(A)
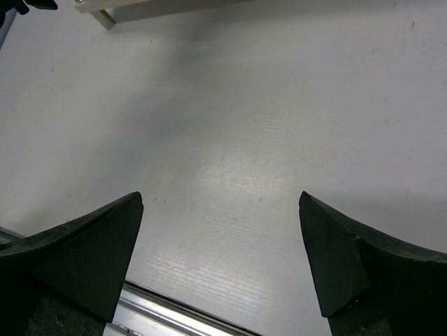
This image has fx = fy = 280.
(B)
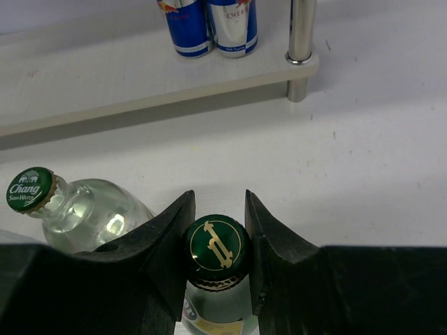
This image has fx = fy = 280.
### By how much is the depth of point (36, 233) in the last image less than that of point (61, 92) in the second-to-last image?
0.185 m

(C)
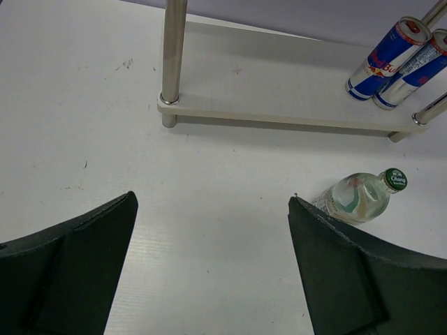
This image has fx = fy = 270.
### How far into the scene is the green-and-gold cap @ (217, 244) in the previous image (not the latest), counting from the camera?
0.101 m

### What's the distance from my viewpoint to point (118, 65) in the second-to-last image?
0.354 m

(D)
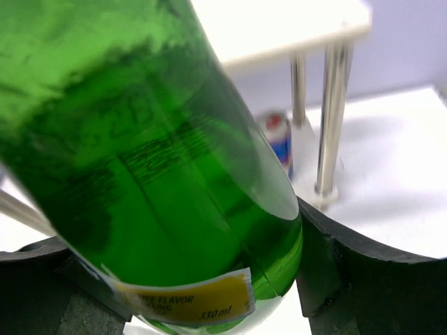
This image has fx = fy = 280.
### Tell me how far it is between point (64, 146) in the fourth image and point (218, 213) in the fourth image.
0.037 m

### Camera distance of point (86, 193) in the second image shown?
0.184 m

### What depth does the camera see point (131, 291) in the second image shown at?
0.061 m

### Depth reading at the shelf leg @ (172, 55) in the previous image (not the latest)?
0.334 m

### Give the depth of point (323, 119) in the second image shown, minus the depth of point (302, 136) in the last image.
-0.180 m

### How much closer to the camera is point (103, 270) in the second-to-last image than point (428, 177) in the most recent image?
0.381 m

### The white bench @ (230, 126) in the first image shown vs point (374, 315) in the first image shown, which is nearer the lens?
point (374, 315) in the first image shown

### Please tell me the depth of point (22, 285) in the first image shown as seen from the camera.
0.065 m

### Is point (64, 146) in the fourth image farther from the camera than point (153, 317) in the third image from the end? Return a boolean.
false

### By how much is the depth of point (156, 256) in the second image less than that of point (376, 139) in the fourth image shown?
0.483 m

